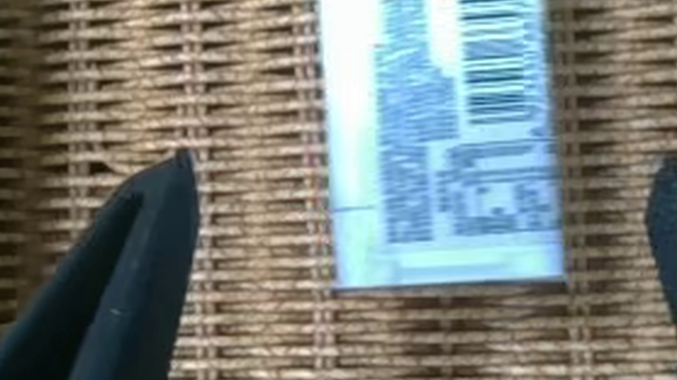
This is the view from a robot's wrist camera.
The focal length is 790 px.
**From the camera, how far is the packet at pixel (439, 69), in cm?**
Approximately 14.0 centimetres.

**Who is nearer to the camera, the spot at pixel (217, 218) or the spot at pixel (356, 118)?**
Should be the spot at pixel (356, 118).

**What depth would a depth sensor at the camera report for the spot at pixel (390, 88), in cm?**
It's roughly 14.1 centimetres from the lens.

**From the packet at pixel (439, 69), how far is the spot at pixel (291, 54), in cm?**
Around 6.3 centimetres.

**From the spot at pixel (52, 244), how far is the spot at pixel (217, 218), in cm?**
4.2 centimetres

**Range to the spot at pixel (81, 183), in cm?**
The camera is 19.7 centimetres from the spot at pixel (81, 183).

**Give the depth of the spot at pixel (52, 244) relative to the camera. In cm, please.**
Looks like 19.7 centimetres.

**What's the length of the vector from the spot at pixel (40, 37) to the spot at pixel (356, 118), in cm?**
Best guess: 10.3 centimetres.

